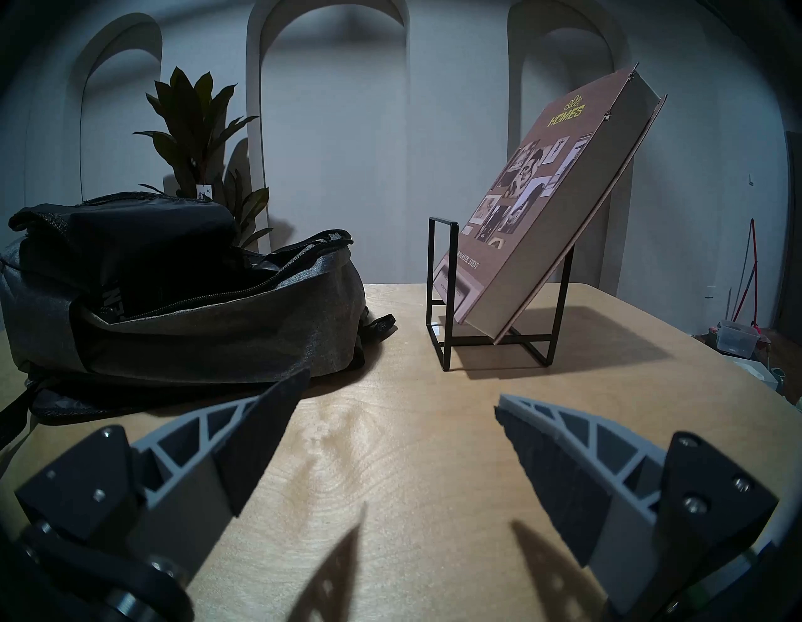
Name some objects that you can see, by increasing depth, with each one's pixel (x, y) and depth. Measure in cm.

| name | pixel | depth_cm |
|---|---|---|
| brown hardcover book | [575, 153] | 22.4 |
| green leafy plant | [194, 119] | 111.0 |

